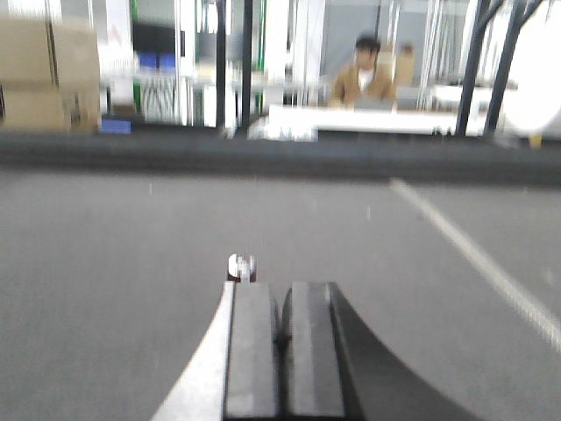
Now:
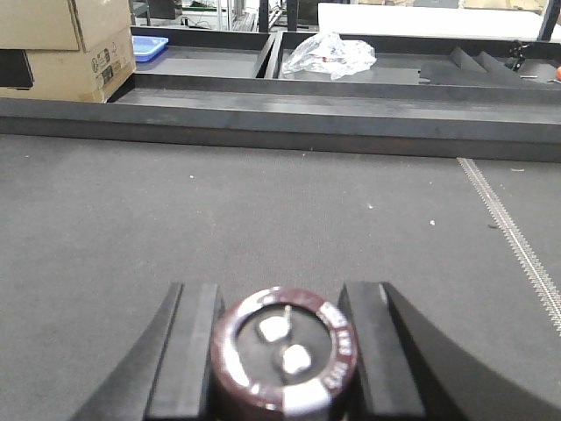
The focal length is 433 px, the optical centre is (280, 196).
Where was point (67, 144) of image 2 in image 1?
[29, 170]
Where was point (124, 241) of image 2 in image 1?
[81, 223]
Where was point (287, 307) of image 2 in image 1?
moved
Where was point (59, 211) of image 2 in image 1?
[17, 207]
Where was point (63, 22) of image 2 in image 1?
[42, 61]
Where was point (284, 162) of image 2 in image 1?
[237, 182]
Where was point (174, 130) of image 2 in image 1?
[136, 157]
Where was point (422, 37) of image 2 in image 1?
[359, 125]
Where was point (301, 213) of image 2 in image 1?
[253, 208]
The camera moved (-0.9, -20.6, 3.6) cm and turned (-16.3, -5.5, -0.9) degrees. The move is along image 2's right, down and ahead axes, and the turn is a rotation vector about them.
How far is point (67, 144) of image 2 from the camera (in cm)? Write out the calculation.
In image 1: (29, 170)
Lens distortion: small
With the camera's turn undone = (29, 170) rotated by (16.3, 5.5, 0.9) degrees = (70, 42)
Parallax in y = 42 − 144 = -102 px
Pixels from centre = 42 − 196 = -154 px
Depth = (focal length × move down − pixels from centre × move ahead) ÷ parallax = (433 × (-20.6) − (-154) × 3.6) ÷ (-102) = (-8919.8 − (-554.4)) ÷ (-102) = -8365.4 ÷ (-102) = 82.0 cm
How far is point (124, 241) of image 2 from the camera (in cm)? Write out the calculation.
In image 1: (81, 223)
Lens distortion: small
With the camera's turn undone = (81, 223) rotated by (16.3, 5.5, 0.9) degrees = (126, 97)
Parallax in y = 97 − 241 = -144 px
Pixels from centre = 97 − 196 = -99 px
Depth = (focal length × move down − pixels from centre × move ahead) ÷ parallax = (433 × (-20.6) − (-99) × 3.6) ÷ (-144) = (-8919.8 − (-356.4)) ÷ (-144) = -8563.4 ÷ (-144) = 59.5 cm
